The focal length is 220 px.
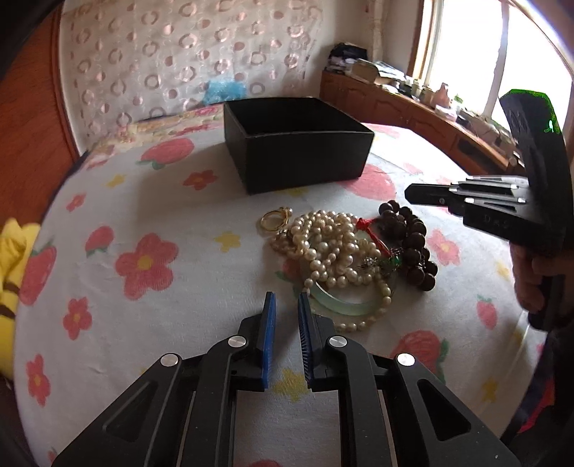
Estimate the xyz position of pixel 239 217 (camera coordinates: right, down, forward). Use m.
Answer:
(-0.038, -0.022, 0.174)

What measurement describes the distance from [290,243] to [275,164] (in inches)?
2.75

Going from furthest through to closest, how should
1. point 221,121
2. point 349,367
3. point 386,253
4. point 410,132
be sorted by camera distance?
point 221,121 → point 410,132 → point 386,253 → point 349,367

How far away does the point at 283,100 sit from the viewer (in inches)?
9.39

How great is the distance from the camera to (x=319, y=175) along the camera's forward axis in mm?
202

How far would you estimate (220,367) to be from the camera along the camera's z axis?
61 mm

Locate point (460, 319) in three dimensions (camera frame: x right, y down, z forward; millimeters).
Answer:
(138, 60, 127)

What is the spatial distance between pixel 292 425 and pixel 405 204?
8.66 inches

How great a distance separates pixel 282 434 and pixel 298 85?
7.696 ft

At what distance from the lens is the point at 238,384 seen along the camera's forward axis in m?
0.062

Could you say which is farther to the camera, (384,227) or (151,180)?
(151,180)

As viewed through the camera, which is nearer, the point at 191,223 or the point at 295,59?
the point at 191,223

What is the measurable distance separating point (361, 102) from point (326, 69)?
660 millimetres

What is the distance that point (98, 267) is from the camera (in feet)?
0.422

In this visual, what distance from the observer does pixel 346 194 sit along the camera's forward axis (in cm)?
20.6

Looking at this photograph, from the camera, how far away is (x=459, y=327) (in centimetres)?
12.3

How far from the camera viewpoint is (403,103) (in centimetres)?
112.2

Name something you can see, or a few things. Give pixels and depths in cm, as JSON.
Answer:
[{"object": "bed", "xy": [150, 301], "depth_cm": 12.1}]
